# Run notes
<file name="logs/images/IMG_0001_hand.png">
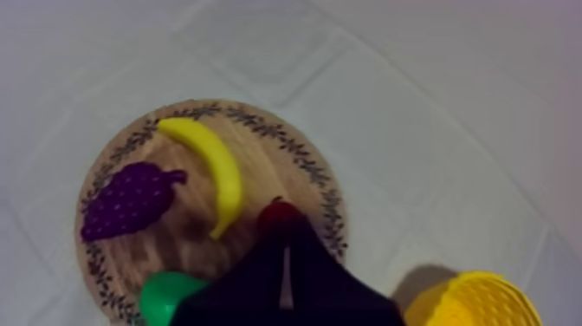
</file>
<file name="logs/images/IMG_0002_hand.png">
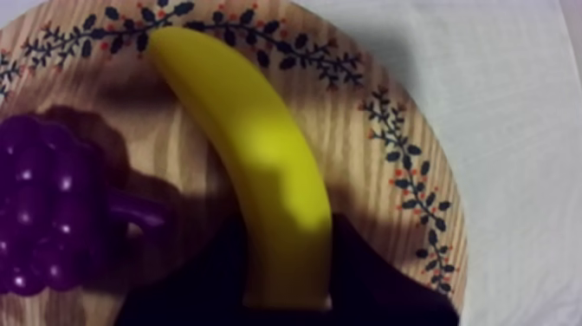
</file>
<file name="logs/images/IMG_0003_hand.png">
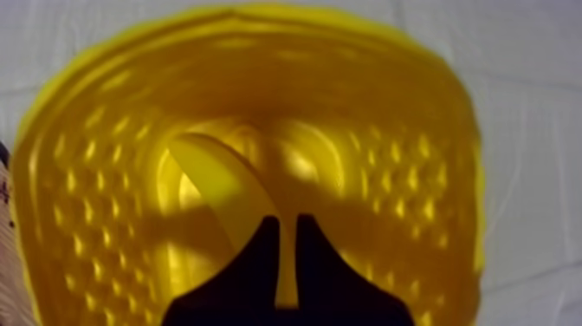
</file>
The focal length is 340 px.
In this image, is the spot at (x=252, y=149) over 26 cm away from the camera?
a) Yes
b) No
b)
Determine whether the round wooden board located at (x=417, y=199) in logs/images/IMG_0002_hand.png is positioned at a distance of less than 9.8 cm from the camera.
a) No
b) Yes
a)
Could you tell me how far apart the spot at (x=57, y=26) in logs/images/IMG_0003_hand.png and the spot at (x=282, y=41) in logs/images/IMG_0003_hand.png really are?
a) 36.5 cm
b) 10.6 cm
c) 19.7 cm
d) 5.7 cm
c)
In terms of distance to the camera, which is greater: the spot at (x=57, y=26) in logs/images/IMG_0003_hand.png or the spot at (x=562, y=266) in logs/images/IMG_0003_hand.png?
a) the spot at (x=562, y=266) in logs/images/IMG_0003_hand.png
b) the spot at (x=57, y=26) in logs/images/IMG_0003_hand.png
a)
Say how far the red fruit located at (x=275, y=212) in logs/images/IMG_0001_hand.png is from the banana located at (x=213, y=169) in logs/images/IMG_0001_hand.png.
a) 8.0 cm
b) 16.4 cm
a)
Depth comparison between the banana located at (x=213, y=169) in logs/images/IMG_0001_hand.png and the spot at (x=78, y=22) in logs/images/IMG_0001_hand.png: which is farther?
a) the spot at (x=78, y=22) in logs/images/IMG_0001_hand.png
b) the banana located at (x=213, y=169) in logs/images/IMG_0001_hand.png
a)
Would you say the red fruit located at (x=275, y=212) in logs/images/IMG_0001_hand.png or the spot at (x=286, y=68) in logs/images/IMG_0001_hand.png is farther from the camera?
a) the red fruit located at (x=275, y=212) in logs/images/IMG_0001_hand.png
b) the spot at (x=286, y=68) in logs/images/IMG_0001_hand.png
b)
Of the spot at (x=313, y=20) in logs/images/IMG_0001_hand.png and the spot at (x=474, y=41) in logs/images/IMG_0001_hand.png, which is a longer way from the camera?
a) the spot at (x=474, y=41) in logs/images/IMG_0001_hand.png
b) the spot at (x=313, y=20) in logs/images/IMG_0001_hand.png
b)
